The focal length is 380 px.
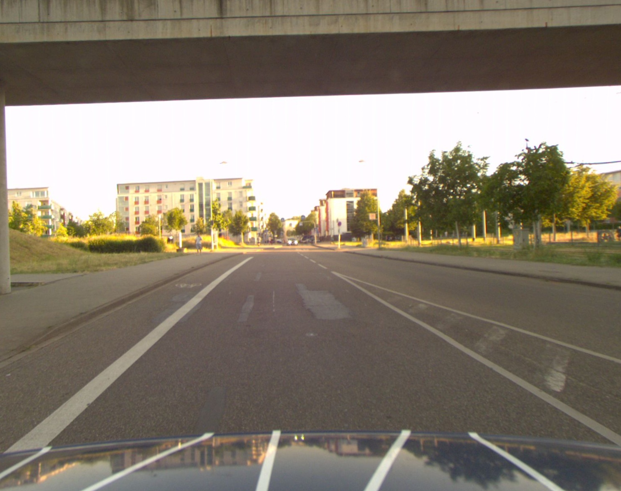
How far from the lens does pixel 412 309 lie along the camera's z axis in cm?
856

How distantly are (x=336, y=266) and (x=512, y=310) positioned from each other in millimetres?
11280

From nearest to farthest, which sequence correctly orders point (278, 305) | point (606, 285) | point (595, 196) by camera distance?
point (278, 305), point (606, 285), point (595, 196)

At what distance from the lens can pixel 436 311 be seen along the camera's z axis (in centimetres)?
829

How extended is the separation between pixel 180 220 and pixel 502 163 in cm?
4229

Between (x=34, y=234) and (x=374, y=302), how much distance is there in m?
29.1

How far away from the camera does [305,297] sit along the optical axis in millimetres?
9985

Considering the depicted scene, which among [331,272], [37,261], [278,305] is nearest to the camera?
[278,305]

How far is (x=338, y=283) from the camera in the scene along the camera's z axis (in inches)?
500

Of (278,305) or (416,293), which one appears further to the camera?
(416,293)

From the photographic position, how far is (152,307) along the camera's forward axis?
28.5 ft

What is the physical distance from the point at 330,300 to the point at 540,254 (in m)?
15.7

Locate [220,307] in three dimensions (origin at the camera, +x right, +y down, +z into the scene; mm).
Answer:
(-2111, 1441, 8721)

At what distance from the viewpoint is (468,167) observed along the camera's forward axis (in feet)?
87.3

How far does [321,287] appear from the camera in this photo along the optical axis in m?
11.7

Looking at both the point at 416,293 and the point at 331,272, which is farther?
the point at 331,272

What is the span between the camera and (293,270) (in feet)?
56.9

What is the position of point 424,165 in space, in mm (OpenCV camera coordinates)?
(8125, -5753, 28475)

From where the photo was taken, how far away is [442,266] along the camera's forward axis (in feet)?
61.8

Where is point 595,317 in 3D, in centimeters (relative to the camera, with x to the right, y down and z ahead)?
(539, 137, 784)

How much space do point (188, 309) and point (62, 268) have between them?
11.6 metres

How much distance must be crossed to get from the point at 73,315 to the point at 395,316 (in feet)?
21.0
